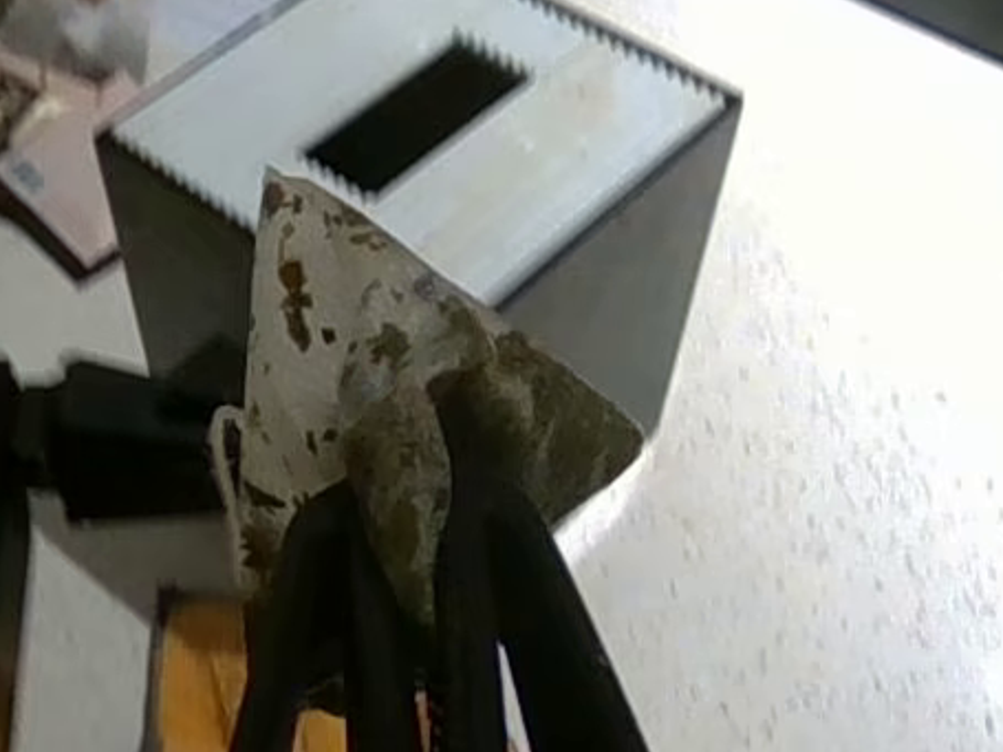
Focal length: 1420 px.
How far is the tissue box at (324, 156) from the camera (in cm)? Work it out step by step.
Actual span ≈ 18.3 cm
Opposite edges: (105, 130), (714, 204)
Apparent span = sqrt((714 - 105)^2 + (204 - 130)^2) = 613 px
Distance = focal length * actual span / apparent span = 1420 * 18.3 / 613 = 42.4 cm
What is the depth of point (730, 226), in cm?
59.0
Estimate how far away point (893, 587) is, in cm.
49.3
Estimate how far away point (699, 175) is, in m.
0.416
